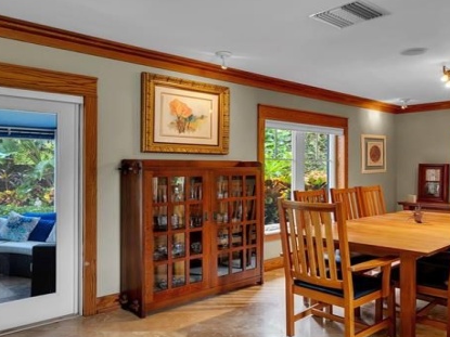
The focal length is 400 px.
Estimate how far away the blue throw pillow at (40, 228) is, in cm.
316.8
